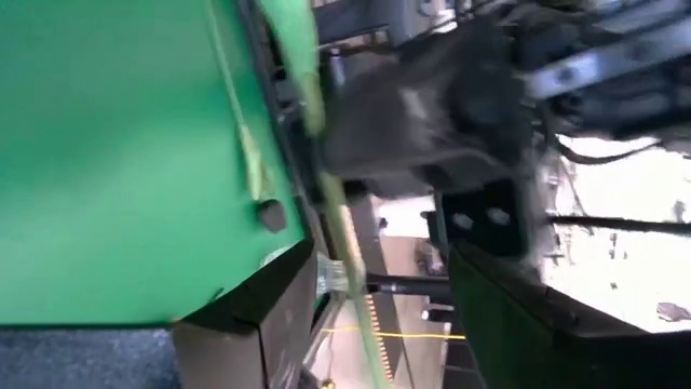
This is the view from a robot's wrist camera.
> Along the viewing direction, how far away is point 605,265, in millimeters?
Approx. 3744 millimeters
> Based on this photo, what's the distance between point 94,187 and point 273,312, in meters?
Approx. 0.298 meters
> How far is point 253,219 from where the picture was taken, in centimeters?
Approx. 46.5 centimeters
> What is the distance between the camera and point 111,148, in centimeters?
Approx. 29.9 centimeters
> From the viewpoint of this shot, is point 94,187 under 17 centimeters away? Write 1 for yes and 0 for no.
0
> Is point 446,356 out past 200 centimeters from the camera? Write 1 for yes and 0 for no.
1
